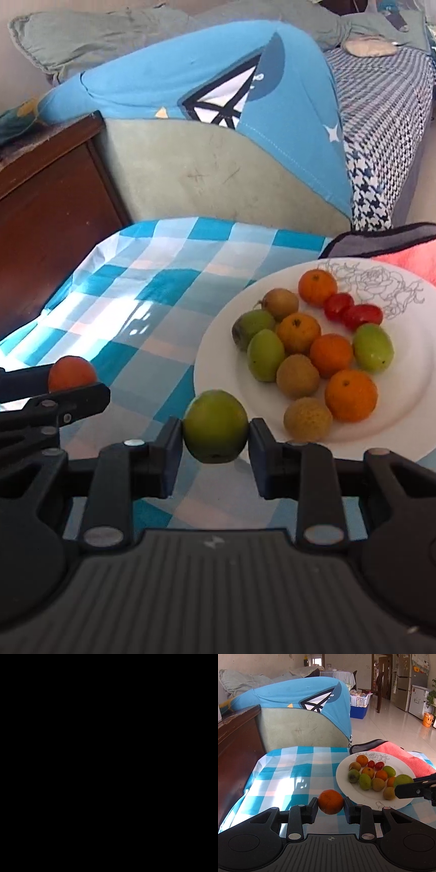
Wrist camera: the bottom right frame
Q1. Which of the blue cover located at 298,704 and the orange mandarin located at 330,801 is at the front, depth-wise?
A1. The orange mandarin is nearer.

Q2. Need to know if the white plate located at 405,801 is further from the camera than the spot at 432,738. (yes/no)
A2. no

Q3. What's the distance from my viewpoint to the spot at 243,733, in cm?
A3. 28.5 centimetres from the camera.

Q4. What is the direct line distance between the white plate located at 405,801 and the orange mandarin located at 330,801, in cm?
A4. Roughly 17.8 centimetres.

